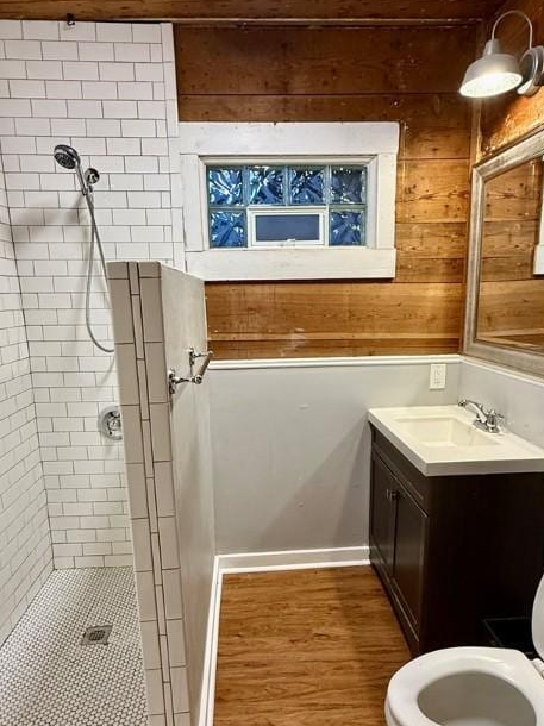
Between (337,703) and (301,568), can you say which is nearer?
(337,703)

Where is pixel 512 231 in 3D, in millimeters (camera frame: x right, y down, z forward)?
(1003, -542, 1924)

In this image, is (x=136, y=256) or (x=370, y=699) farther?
(x=136, y=256)

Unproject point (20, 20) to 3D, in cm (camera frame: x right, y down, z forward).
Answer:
(-107, -145, 201)

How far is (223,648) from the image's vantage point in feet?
6.06

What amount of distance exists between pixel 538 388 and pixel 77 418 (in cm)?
208

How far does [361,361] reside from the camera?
2328 millimetres

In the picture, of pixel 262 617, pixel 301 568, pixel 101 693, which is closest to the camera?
pixel 101 693

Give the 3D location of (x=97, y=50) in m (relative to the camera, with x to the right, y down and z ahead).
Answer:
(-0.77, -1.36, 2.05)

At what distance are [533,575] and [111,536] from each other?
1.97 meters

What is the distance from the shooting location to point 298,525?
2.40 m

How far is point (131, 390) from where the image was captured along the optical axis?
106 cm

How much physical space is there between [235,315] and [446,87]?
1.46m

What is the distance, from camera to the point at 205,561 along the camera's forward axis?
185 centimetres

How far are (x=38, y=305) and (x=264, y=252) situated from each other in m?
1.12

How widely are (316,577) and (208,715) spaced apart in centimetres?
96

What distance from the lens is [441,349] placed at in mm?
2385

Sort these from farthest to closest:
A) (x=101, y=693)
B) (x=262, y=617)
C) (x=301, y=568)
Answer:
(x=301, y=568), (x=262, y=617), (x=101, y=693)

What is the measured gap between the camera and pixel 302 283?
2.28 meters

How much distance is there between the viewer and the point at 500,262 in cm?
202

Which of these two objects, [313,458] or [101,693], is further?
[313,458]

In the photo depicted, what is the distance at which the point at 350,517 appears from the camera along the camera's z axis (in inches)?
95.2

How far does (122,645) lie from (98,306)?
153 cm
